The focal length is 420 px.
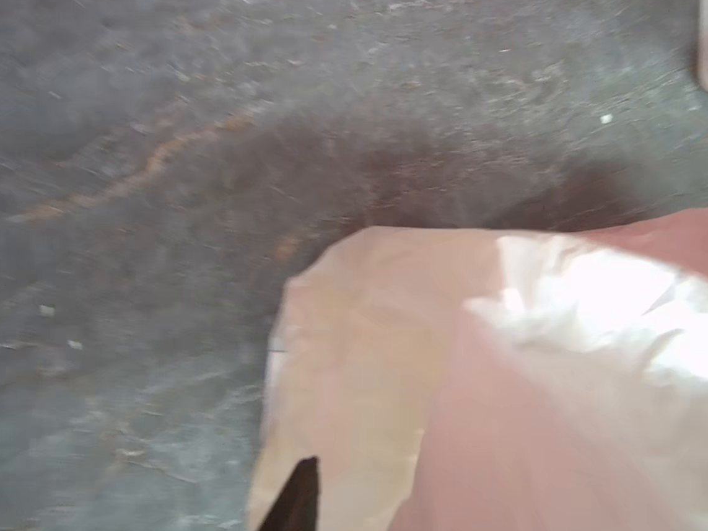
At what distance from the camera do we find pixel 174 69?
32.9 centimetres

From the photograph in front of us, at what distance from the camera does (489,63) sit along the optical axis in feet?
1.082

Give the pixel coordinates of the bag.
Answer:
(603, 388)

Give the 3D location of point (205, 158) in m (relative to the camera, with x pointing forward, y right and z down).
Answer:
(0.313, -0.108, -0.074)

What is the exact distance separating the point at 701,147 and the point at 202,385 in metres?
0.416

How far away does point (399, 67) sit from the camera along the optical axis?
0.329m

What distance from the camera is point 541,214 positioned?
0.995 feet

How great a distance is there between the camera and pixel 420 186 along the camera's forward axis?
30.9 cm

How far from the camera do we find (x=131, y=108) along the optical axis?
12.67 inches

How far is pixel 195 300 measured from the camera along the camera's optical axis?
0.962 ft

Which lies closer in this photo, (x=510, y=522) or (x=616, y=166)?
(x=510, y=522)

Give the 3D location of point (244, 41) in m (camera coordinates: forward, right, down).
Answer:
(0.333, -0.086, -0.169)

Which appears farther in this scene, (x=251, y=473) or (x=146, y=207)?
(x=146, y=207)

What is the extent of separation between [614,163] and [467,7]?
174mm

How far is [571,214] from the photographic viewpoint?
0.995ft

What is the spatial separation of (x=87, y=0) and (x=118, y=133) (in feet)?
0.382

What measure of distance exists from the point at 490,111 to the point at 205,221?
0.757 ft

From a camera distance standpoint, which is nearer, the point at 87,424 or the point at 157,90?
the point at 87,424
